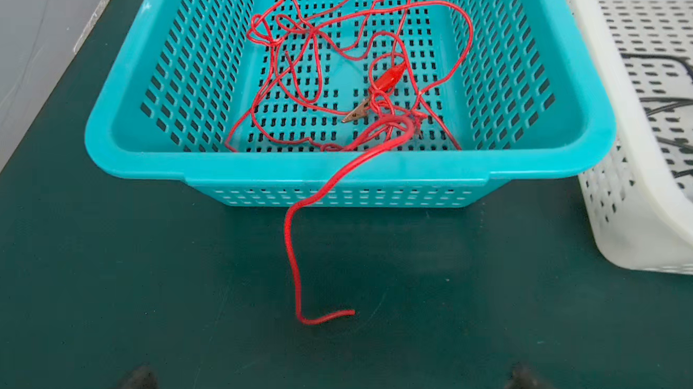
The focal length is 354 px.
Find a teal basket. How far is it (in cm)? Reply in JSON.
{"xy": [322, 169], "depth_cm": 16.2}
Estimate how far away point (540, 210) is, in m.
0.25
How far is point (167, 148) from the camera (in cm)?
22.8
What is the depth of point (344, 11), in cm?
37.8
